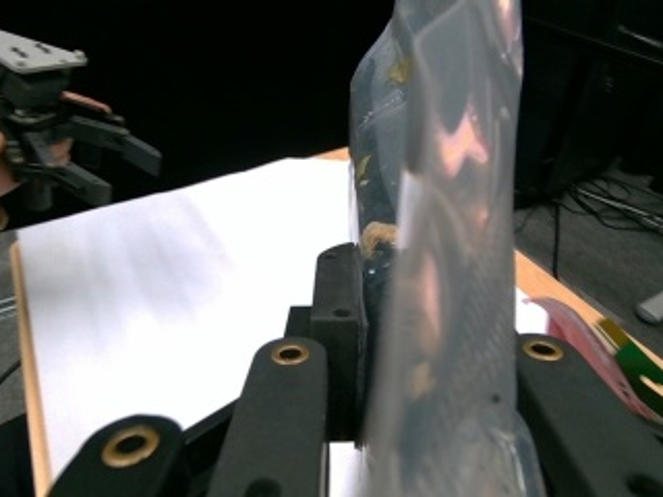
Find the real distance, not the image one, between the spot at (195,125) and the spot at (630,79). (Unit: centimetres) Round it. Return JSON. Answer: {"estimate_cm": 151}
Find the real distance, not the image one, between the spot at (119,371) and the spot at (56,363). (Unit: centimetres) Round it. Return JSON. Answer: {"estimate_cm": 6}
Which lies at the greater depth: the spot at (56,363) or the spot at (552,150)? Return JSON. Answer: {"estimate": "spot at (552,150)"}
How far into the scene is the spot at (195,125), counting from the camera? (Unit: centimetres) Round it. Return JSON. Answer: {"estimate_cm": 130}
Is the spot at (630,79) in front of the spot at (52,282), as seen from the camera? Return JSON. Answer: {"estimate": false}
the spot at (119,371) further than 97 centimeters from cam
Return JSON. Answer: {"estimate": false}
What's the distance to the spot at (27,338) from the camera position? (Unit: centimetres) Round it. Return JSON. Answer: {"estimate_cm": 49}
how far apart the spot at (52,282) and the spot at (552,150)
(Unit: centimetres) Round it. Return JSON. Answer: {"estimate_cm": 162}
